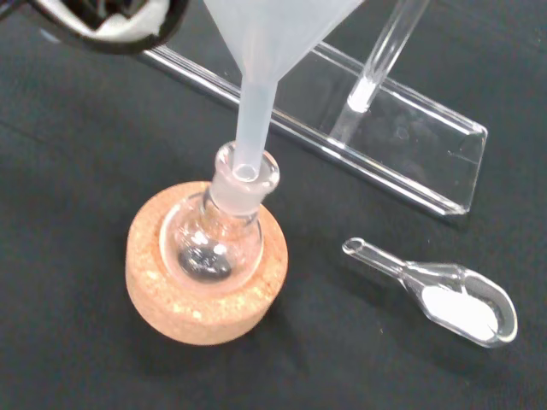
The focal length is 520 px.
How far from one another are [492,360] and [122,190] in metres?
0.229

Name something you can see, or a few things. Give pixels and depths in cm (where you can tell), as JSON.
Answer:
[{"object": "small glass scoop", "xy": [444, 295]}, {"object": "flask", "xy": [214, 238], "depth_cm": 23.3}]

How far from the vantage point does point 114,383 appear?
0.234 metres

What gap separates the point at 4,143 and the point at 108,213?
7.0cm

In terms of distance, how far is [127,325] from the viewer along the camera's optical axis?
0.250 m

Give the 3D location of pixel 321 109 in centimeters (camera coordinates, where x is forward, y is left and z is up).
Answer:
(37.0, -3.2, 6.8)

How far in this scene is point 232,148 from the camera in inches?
8.08

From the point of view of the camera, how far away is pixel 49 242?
26.2 centimetres

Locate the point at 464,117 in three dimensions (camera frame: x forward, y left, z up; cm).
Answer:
(40.9, -14.7, 6.9)

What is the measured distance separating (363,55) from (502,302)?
225 millimetres

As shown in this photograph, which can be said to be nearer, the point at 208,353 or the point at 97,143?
the point at 208,353

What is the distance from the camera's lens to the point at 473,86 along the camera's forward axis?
0.446 metres

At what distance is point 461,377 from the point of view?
28.6cm

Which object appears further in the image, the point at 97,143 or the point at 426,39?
the point at 426,39

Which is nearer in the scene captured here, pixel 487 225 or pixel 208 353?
pixel 208 353

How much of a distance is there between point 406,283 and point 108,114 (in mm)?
202

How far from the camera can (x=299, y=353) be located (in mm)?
267

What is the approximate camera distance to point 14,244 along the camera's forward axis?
25.6 cm
